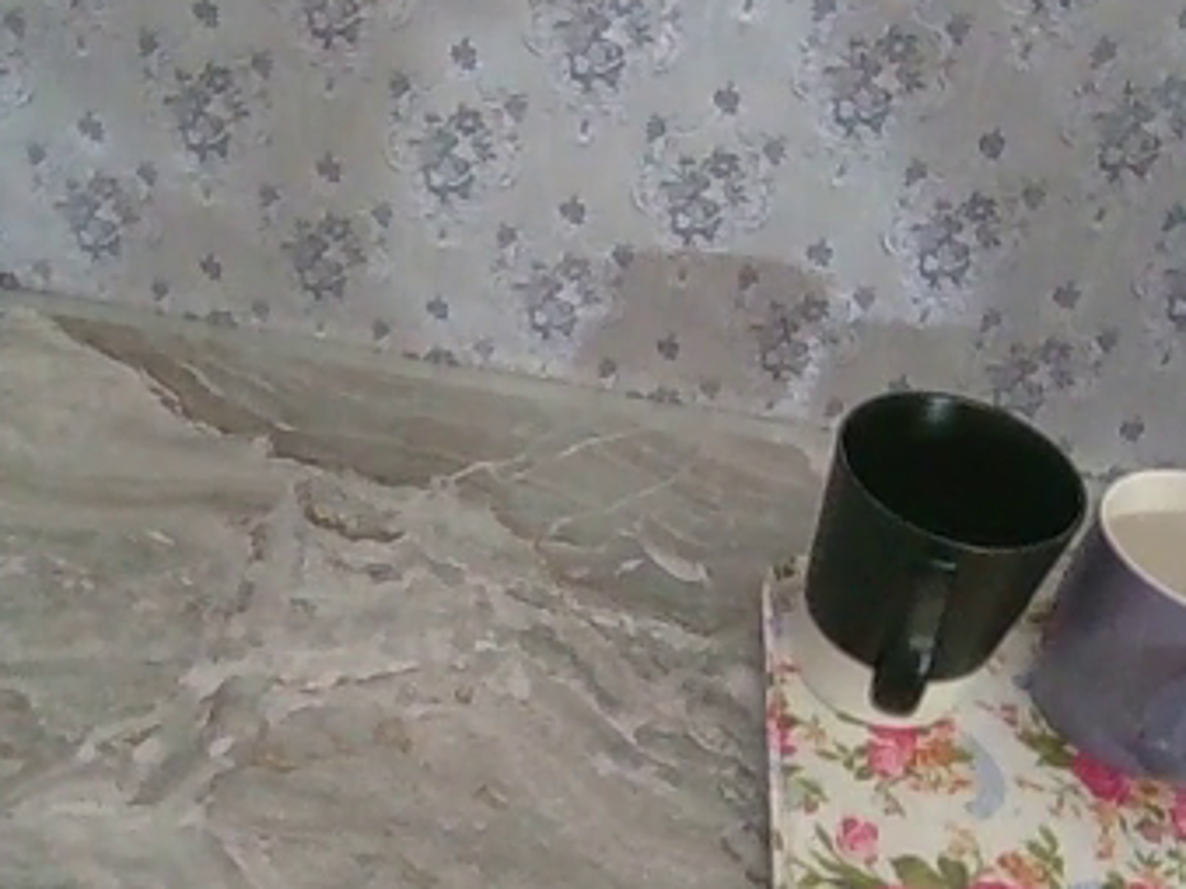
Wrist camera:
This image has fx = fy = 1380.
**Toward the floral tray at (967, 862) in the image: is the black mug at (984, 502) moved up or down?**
down

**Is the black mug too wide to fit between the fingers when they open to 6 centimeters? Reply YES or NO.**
YES

